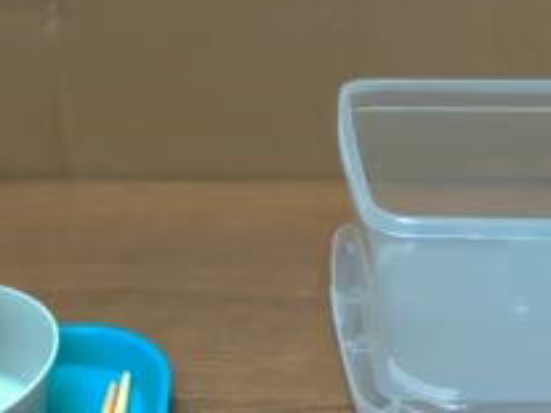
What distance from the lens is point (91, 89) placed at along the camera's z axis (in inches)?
24.21

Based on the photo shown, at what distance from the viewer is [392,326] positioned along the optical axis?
1.234ft

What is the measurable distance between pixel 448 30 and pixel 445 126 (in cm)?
12.7

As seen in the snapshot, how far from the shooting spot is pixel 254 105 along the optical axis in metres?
0.620

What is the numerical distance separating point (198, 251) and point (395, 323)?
0.644ft

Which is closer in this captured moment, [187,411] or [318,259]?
[187,411]

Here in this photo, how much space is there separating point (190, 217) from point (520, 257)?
284 millimetres

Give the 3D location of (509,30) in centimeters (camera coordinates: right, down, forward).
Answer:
(16.2, -12.1, 59.3)

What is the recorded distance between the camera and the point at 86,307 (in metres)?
0.484

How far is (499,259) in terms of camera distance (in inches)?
13.78

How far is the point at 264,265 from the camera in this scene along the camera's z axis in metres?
0.527

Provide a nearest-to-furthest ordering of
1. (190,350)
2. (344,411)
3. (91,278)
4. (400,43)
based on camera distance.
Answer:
(344,411) < (190,350) < (91,278) < (400,43)

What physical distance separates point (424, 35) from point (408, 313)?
283 millimetres

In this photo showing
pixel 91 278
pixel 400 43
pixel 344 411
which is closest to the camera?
pixel 344 411

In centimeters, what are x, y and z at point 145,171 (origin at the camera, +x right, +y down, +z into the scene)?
(-9.7, -2.6, 64.4)

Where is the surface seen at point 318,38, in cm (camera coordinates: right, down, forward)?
(3.0, -11.6, 59.7)

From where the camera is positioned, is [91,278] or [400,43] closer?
[91,278]

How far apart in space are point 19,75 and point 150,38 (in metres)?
0.098

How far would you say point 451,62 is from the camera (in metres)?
0.605

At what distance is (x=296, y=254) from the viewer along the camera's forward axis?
0.537 m

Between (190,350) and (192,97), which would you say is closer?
(190,350)

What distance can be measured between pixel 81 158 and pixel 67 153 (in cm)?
1.0

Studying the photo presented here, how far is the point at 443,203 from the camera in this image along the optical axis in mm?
516
